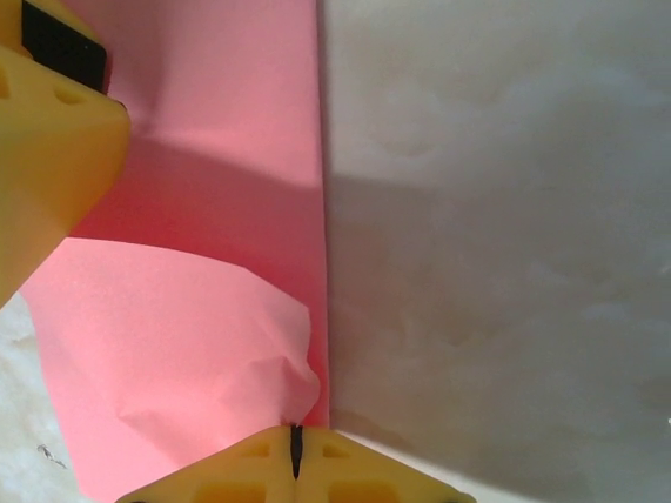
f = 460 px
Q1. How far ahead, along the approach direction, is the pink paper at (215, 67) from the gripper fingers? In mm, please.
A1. 25 mm

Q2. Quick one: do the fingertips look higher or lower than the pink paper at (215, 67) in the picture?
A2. Lower

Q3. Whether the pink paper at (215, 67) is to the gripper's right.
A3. No

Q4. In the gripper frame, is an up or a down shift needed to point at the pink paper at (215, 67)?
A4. Up

